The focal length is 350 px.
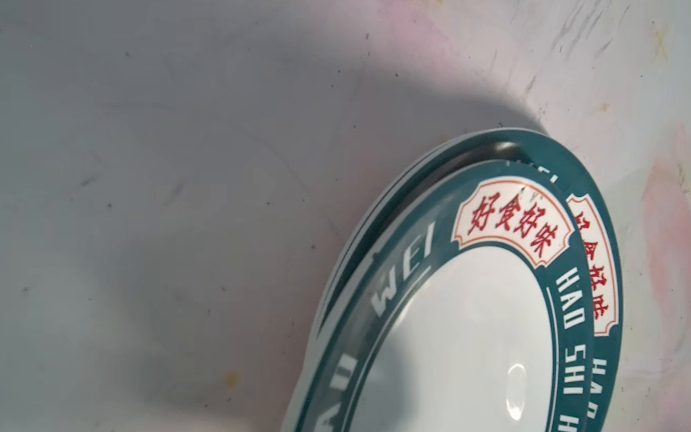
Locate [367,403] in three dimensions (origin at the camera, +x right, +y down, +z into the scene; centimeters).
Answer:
(0.7, 6.0, 11.2)

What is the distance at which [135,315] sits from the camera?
0.097 m

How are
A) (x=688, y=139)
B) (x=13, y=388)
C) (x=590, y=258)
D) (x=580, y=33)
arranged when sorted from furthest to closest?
1. (x=688, y=139)
2. (x=580, y=33)
3. (x=590, y=258)
4. (x=13, y=388)

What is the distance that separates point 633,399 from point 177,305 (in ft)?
1.050

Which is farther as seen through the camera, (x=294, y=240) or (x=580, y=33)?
(x=580, y=33)

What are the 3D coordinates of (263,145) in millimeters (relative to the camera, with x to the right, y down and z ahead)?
(-25, -19, 114)

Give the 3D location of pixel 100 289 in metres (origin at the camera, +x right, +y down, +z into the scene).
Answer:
(-0.064, 0.018, 0.093)

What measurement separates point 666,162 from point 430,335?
0.798 feet

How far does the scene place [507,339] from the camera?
14.4 cm

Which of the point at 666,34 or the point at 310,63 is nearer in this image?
the point at 310,63

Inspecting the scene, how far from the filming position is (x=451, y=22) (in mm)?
150

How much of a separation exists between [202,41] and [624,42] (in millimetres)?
232

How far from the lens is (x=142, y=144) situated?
9.9cm

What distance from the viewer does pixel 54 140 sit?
0.299ft

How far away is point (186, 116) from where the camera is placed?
4.13 inches

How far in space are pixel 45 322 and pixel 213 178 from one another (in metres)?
0.053

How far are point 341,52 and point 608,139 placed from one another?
177 millimetres

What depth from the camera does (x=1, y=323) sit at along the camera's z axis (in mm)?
84

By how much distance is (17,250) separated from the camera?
8.7cm

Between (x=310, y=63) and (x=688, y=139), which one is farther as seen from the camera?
(x=688, y=139)

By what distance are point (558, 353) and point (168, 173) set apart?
0.178m

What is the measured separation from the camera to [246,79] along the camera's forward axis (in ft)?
0.369

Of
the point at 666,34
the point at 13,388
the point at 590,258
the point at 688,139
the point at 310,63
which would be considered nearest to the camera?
the point at 13,388
